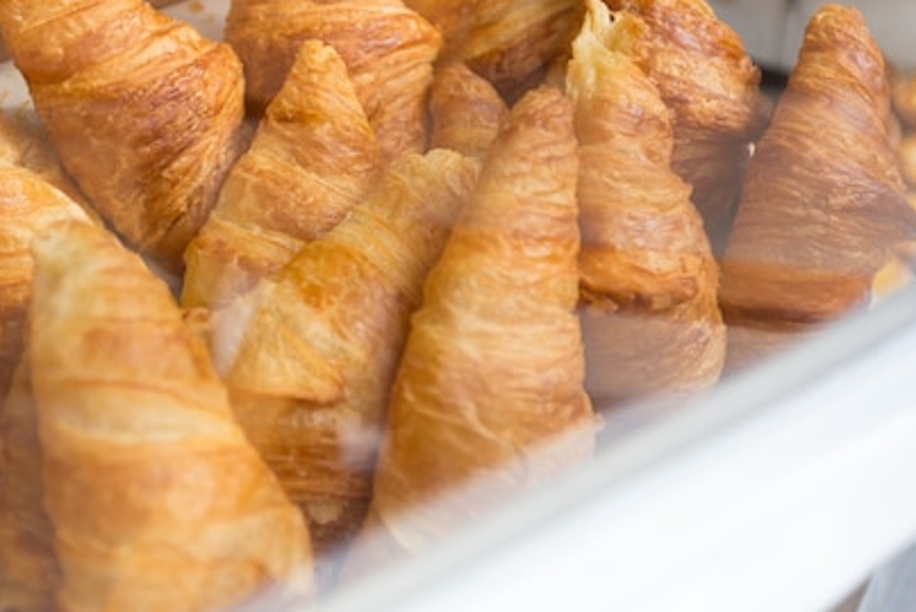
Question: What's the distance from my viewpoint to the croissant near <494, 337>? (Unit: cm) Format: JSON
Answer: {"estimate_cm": 47.7}

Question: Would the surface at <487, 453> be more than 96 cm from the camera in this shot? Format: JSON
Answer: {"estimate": false}

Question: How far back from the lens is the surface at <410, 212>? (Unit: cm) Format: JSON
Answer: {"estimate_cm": 50.2}

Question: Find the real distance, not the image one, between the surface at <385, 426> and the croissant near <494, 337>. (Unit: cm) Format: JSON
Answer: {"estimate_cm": 3.5}

